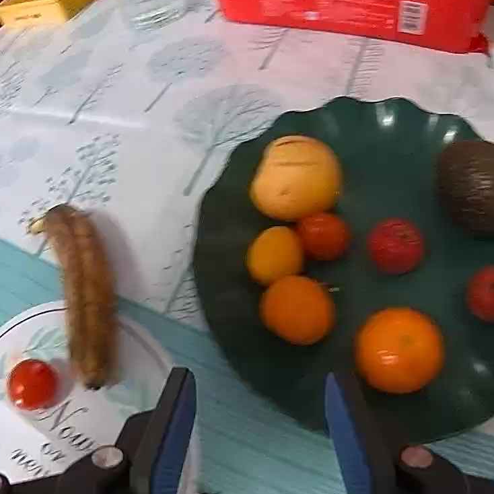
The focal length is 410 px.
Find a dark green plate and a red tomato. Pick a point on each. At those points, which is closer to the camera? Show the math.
Dark green plate: at (387, 143), depth: about 28.7 cm
Red tomato: at (394, 243), depth: about 22.7 cm
Compare the depths: 22.7 < 28.7
Answer: red tomato
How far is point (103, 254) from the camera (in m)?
0.261
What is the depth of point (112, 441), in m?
0.230
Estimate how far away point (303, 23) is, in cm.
37.4
